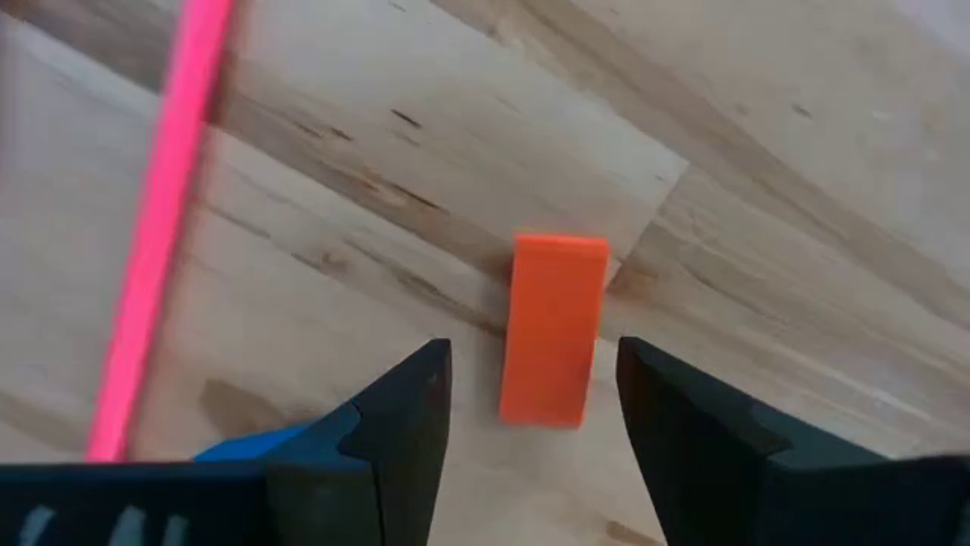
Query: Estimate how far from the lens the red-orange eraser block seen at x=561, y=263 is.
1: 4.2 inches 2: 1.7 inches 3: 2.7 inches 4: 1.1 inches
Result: 1
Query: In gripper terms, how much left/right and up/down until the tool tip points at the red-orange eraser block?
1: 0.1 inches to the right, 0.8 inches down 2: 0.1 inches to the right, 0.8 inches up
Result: 2
